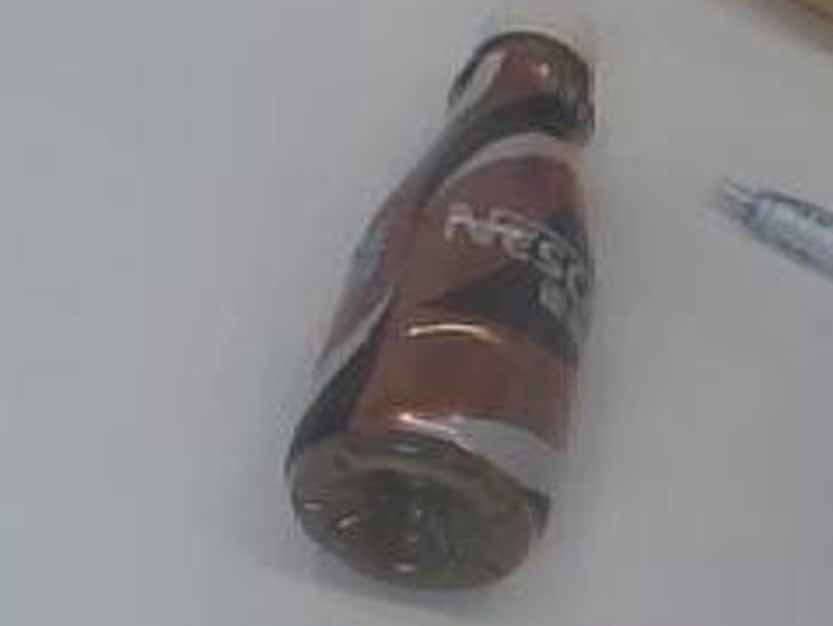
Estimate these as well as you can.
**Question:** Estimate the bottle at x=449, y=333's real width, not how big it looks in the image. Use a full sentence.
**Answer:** For the bottle at x=449, y=333, the width is 55 millimetres.

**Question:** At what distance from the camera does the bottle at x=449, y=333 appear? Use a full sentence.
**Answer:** From the viewpoint of this photo, the bottle at x=449, y=333 is 364 millimetres away.

